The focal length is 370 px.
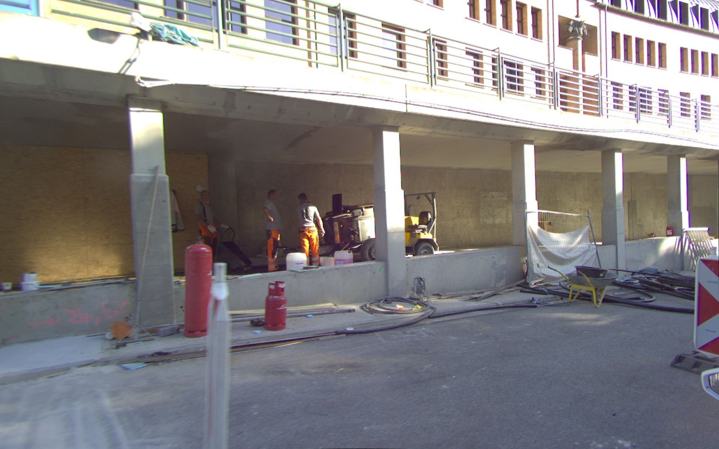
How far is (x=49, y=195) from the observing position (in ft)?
25.1

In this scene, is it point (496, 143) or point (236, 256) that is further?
point (496, 143)

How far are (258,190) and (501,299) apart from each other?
7040mm

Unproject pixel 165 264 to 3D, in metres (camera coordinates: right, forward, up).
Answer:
(-2.76, 5.16, -0.50)

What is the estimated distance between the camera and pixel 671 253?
42.8 ft

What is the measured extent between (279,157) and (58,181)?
5.11 metres

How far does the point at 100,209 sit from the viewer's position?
26.7 feet

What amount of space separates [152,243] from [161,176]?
0.90 m

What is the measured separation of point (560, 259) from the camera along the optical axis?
9.83m

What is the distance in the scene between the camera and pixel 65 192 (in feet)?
25.6

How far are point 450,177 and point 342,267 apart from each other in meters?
8.91

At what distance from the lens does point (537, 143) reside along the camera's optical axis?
33.1 feet

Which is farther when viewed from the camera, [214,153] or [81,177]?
[214,153]

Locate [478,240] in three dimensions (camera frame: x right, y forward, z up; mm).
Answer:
(4734, 15058, -536)

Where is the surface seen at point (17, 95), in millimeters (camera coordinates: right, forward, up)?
(-4374, 4679, 1611)

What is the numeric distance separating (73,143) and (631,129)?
14366mm

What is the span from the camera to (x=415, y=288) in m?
7.17

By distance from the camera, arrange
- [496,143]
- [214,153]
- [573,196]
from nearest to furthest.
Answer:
1. [214,153]
2. [496,143]
3. [573,196]

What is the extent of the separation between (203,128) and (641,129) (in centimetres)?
1229

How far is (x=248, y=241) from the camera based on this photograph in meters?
10.5

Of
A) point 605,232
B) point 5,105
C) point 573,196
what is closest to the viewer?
point 5,105

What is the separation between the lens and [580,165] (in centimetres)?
1714

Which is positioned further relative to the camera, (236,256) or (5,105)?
(236,256)
